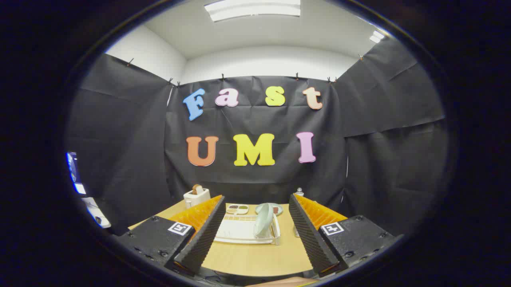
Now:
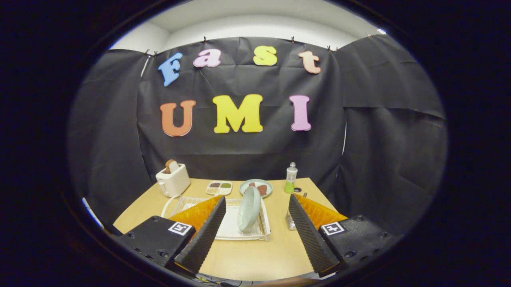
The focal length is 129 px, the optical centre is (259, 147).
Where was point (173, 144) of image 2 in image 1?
[197, 172]
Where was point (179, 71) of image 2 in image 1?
[203, 108]
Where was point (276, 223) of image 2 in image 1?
[285, 232]
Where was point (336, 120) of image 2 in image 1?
[338, 150]
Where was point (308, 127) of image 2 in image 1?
[313, 159]
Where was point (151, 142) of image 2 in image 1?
[175, 168]
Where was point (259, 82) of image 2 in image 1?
[271, 122]
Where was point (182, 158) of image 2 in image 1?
[205, 184]
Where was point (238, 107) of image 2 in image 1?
[254, 144]
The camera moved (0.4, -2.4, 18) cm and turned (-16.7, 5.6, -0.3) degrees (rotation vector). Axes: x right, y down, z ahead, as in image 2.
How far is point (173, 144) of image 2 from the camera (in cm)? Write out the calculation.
Same point in image 1: (197, 172)
Lens distortion: too large to triangulate
Estimated depth ≈ 83.5 cm
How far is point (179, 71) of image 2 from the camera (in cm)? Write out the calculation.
Same point in image 1: (203, 108)
Lens distortion: too large to triangulate
Estimated depth ≈ 68.3 cm
